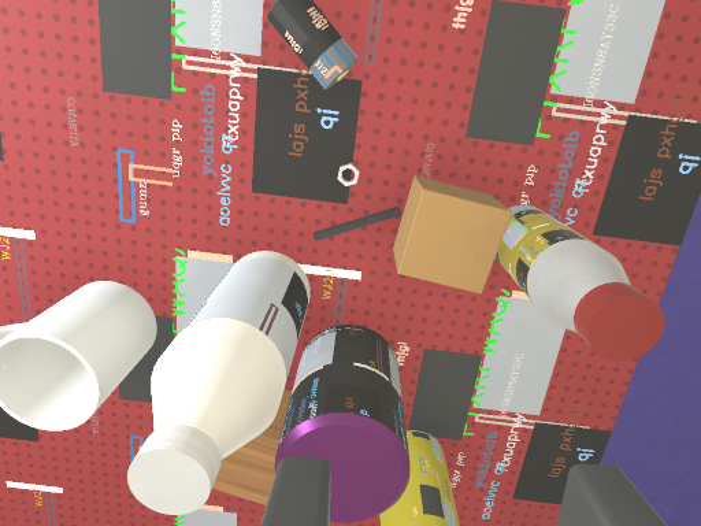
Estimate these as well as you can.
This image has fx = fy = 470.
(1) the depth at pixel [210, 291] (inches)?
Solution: 13.3
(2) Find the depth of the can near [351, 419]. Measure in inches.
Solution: 9.5
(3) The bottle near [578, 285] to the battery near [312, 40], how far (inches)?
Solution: 7.4
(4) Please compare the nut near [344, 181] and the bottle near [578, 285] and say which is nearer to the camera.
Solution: bottle
